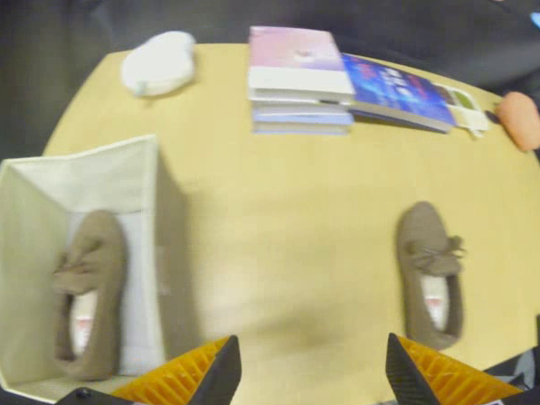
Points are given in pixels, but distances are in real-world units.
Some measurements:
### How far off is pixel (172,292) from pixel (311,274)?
About 18 centimeters apart.

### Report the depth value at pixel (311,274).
36 centimeters from the camera.

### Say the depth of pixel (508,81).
71 centimeters from the camera.

